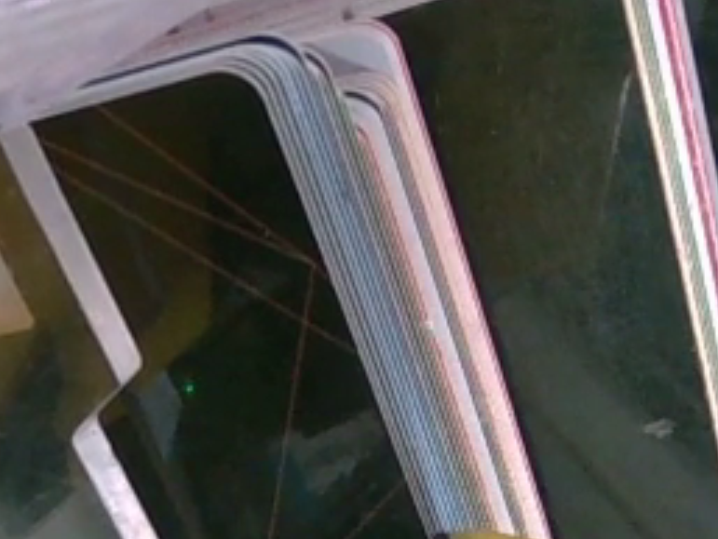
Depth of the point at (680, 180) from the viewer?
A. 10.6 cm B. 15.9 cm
A
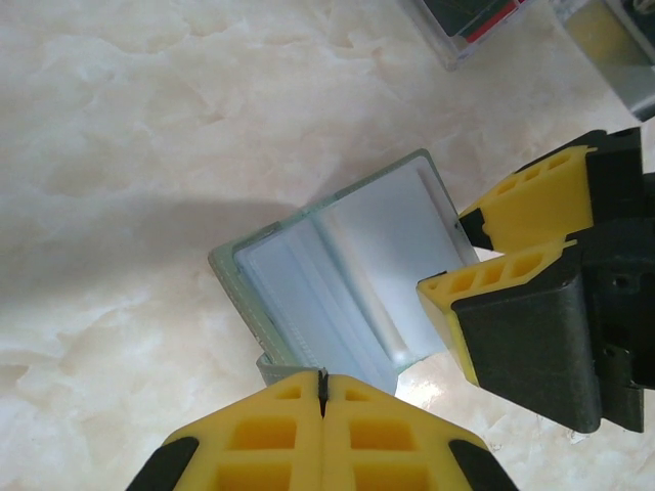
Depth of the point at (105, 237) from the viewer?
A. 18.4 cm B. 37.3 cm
A
